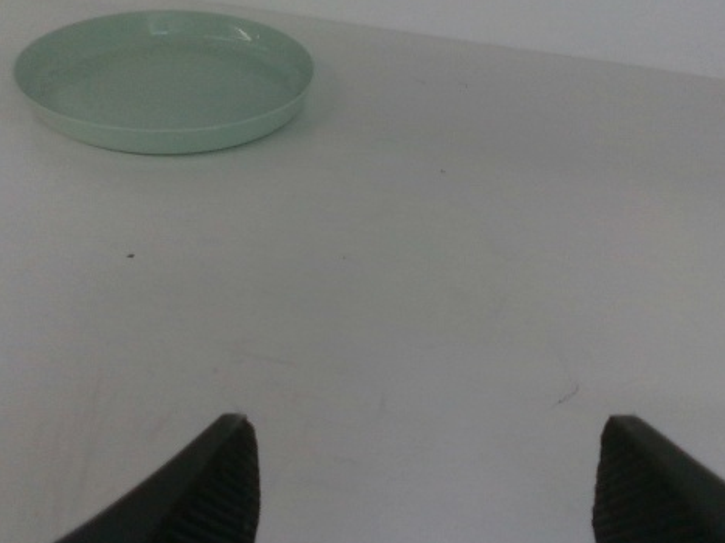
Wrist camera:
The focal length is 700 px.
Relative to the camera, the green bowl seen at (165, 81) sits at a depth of 49 centimetres.
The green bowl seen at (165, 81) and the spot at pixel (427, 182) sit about 20 centimetres from each other.
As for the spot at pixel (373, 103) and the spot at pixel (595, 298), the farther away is the spot at pixel (373, 103).
